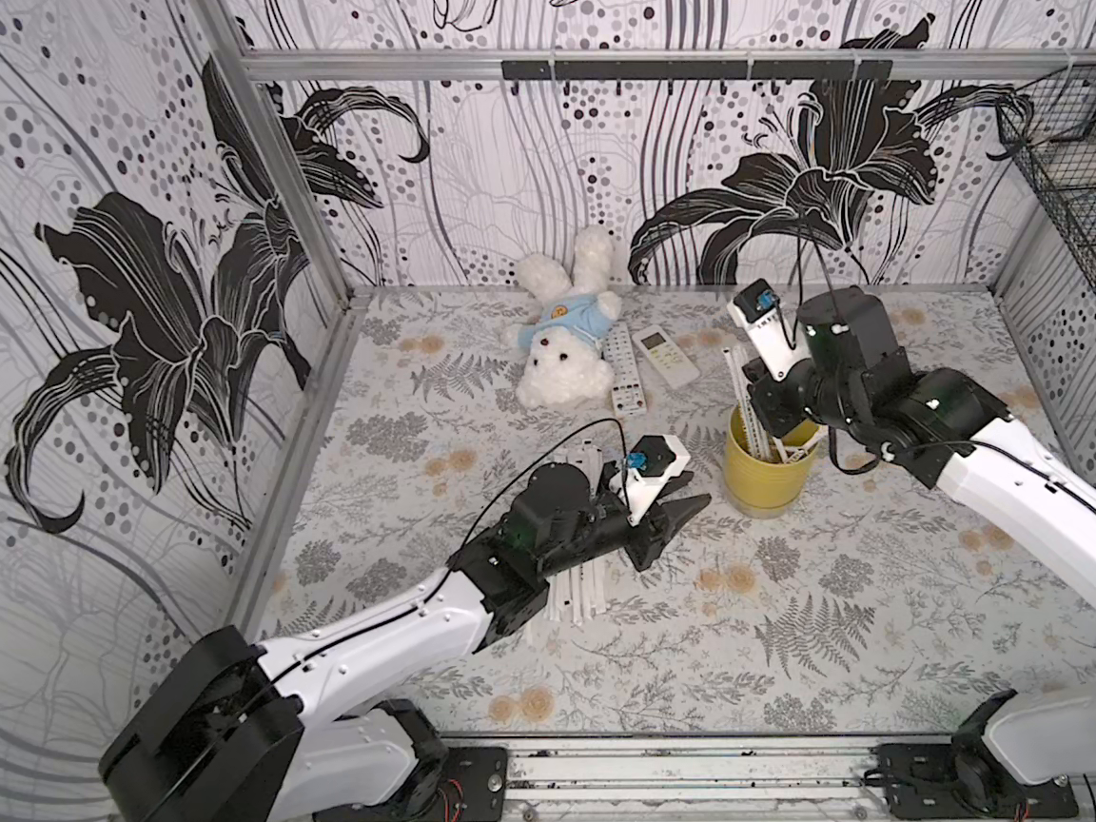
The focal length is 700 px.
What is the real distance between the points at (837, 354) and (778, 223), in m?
0.652
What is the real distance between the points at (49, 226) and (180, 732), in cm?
49.4
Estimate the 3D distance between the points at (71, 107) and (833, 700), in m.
1.018
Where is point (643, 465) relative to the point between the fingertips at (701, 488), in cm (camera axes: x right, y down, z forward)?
-6.5, -4.3, -11.4
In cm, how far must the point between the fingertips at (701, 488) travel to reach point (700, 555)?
20.4
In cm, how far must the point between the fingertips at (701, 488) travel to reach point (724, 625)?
22.1
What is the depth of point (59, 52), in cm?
66.0
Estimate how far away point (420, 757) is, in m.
0.639
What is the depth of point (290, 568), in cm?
92.3
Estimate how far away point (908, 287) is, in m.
1.271
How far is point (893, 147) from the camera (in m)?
1.078
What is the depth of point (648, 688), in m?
0.820
